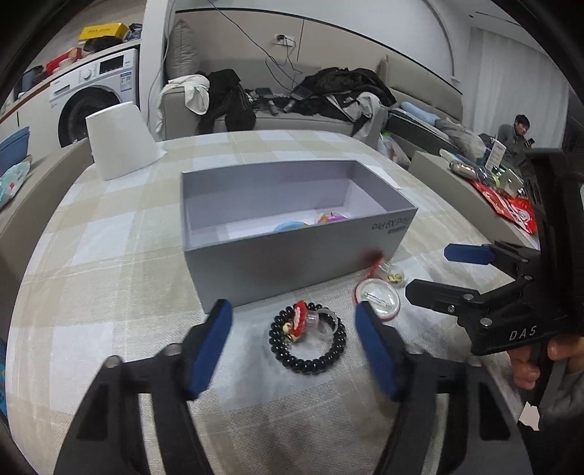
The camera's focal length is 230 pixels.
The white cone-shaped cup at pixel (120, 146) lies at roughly 26 cm from the camera.
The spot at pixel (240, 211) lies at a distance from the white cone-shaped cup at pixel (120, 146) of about 26 cm.
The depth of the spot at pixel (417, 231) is 26 cm.
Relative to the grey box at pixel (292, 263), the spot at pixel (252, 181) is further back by 5 cm.
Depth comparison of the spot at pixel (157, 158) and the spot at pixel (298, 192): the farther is the spot at pixel (157, 158).
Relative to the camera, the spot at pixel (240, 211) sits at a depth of 22 cm.
